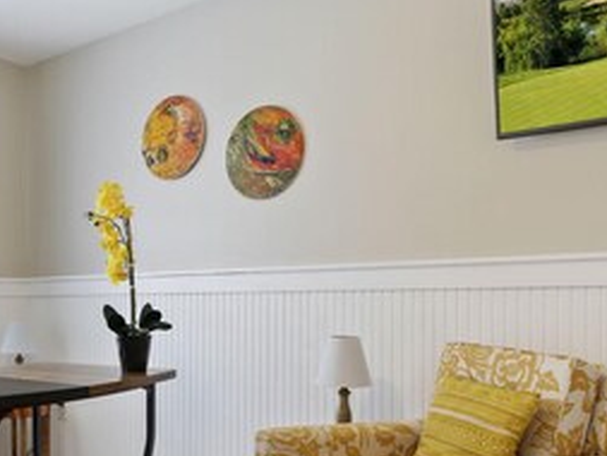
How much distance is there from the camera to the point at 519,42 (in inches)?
105

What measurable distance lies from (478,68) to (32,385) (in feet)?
6.49

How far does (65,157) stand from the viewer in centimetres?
401

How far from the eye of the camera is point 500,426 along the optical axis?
202 centimetres

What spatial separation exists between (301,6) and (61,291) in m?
2.03

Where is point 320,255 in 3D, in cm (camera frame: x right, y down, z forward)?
(5, 13, 309)

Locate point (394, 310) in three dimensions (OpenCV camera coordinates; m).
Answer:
(0.34, 0.34, 2.85)

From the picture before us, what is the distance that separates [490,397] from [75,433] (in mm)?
2548

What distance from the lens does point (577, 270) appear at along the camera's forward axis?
2543mm

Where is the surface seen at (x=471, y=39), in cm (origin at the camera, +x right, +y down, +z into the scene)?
(59, -69, 284)

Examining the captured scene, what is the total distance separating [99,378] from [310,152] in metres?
1.44

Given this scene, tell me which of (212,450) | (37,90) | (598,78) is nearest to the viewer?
(598,78)

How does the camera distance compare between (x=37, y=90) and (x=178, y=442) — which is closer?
(x=178, y=442)

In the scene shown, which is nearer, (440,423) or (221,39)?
(440,423)

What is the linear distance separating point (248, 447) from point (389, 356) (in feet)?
2.70

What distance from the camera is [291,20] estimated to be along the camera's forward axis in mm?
3276

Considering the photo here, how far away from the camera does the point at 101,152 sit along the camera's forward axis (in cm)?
386

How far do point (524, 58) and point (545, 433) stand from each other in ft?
4.27

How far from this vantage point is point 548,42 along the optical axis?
2.62 meters

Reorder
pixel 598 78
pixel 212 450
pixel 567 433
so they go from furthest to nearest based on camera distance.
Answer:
pixel 212 450, pixel 598 78, pixel 567 433

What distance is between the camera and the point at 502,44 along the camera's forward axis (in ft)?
8.83

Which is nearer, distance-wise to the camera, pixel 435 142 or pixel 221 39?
pixel 435 142

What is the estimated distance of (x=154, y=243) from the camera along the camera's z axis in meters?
3.59
